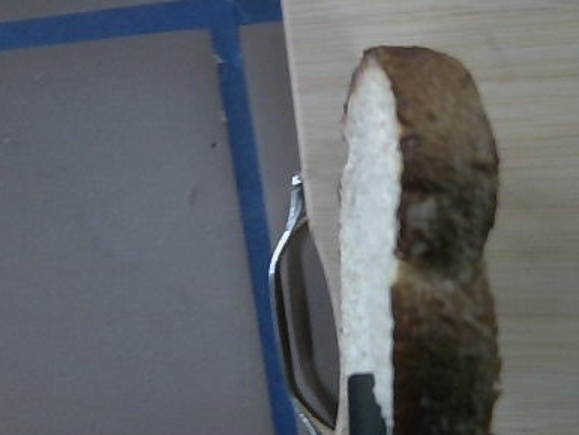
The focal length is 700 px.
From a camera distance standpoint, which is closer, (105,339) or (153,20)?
(153,20)

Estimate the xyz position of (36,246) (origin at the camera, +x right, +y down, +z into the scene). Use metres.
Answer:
(-0.099, 0.011, 0.284)

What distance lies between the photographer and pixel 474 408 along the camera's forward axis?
111 mm

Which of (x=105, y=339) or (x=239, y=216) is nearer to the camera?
(x=239, y=216)

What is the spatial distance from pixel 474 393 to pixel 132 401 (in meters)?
0.21

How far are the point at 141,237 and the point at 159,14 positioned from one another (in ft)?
0.27

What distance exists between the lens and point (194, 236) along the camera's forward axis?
0.26 metres

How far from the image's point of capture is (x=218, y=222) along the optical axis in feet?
0.84

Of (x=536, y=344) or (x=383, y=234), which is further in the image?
(x=536, y=344)

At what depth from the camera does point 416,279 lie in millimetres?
108

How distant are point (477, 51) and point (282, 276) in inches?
4.16

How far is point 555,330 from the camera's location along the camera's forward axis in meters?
0.21

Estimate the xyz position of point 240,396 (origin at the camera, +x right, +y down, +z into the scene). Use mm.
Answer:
(-18, 69, 276)

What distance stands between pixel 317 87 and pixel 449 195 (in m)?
0.12

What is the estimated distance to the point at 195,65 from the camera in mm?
239

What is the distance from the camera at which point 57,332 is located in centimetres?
29.4

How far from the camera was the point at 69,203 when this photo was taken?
0.27 m

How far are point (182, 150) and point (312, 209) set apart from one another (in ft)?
0.18

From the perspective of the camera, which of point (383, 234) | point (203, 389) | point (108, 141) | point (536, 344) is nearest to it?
point (383, 234)

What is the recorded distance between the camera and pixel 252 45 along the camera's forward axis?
230mm

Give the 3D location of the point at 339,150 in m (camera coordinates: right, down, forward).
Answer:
(0.016, -0.021, 0.219)

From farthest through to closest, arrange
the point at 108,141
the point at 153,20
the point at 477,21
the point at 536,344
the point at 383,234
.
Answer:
the point at 108,141 > the point at 153,20 > the point at 536,344 > the point at 477,21 > the point at 383,234
